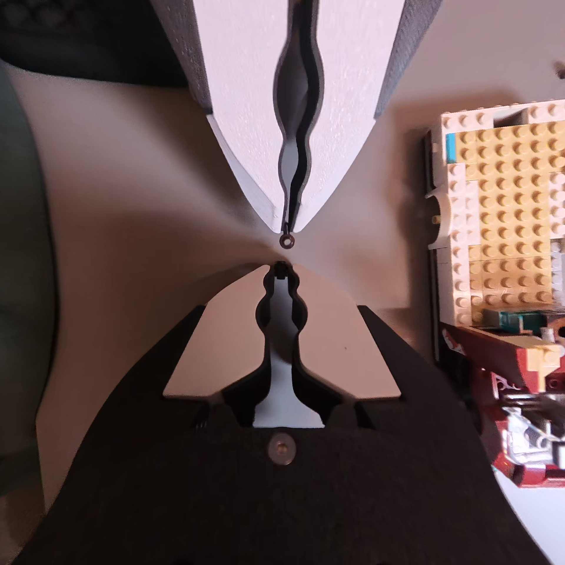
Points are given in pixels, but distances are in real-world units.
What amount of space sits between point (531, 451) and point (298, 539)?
0.399 ft

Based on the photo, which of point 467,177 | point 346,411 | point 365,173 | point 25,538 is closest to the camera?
point 346,411

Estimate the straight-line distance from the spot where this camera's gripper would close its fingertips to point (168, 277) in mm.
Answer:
74

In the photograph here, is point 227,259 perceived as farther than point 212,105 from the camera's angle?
Yes

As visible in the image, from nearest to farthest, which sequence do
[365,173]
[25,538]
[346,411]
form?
[346,411] < [365,173] < [25,538]

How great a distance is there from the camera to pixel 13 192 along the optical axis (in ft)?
0.451

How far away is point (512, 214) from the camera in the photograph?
118 millimetres

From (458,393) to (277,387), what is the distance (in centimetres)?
10.2

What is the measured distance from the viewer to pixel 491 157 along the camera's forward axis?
117 mm

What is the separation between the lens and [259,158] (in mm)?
91

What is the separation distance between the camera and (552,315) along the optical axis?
97mm

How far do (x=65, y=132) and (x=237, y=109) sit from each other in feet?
0.493

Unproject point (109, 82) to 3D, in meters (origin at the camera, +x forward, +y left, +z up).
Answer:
(0.150, 0.110, 0.127)

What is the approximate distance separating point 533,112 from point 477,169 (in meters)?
0.035

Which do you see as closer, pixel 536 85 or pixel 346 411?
pixel 346 411

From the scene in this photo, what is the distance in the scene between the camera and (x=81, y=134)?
0.153m

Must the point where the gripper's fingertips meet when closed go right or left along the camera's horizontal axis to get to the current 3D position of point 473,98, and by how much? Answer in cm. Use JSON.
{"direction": "right", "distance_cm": 10.8}

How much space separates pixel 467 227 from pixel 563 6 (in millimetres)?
136

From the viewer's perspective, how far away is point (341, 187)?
142 millimetres

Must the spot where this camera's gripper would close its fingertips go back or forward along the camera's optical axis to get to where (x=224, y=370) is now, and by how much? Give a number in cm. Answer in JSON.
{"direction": "back", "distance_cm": 7.4}

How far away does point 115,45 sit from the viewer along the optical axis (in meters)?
0.131

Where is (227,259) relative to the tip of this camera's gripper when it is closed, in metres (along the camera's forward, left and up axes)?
(0.006, 0.034, 0.006)

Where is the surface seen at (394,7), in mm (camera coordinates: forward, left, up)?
(71, -34, 82)

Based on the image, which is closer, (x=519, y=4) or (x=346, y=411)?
(x=346, y=411)

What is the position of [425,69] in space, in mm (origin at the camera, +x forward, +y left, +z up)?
(135, -82, 122)

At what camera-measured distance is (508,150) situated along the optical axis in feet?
0.377

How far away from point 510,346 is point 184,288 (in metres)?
0.162
